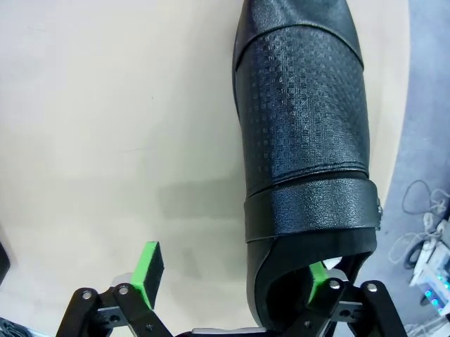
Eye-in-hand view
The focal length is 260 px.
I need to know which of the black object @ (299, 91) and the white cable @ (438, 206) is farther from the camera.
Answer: the white cable
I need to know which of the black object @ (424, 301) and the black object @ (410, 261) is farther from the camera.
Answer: the black object @ (424, 301)
